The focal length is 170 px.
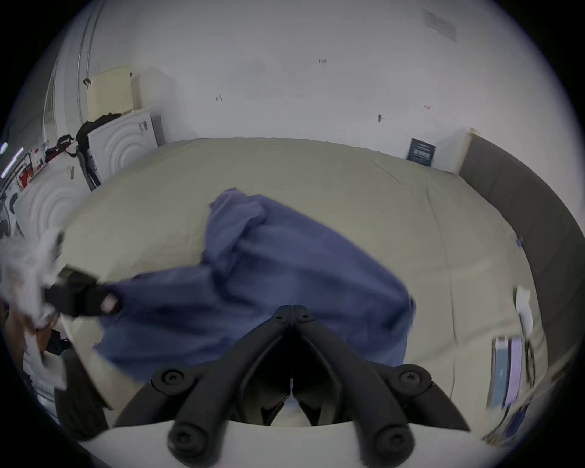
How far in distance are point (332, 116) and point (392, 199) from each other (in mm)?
642

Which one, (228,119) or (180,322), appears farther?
(228,119)

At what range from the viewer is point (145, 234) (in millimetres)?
262

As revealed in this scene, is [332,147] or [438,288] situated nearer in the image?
[438,288]

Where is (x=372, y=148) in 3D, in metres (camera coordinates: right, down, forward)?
(0.441, -0.476, 0.815)

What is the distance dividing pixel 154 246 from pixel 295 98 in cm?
90.5

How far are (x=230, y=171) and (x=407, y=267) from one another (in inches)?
18.63

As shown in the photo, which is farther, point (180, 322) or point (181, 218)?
point (181, 218)

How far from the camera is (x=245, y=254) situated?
0.233 metres

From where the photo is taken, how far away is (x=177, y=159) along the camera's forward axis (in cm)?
52.2

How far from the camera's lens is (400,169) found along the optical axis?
0.556 meters

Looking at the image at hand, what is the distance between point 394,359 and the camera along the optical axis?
0.142 meters

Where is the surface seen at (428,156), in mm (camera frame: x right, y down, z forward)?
(796, -457, 737)

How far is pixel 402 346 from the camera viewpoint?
15.4 centimetres

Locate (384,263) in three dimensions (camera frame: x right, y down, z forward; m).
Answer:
(0.148, 0.046, 0.250)

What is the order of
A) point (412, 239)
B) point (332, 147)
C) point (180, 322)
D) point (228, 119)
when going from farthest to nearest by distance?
point (228, 119), point (332, 147), point (412, 239), point (180, 322)

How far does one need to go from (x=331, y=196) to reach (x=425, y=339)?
0.323 meters

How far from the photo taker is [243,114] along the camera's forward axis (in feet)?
2.673

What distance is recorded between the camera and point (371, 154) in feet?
2.098

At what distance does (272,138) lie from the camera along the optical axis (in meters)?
0.704

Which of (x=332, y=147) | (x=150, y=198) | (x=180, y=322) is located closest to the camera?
(x=180, y=322)

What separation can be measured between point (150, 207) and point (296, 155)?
1.510 ft

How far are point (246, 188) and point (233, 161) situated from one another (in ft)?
0.618
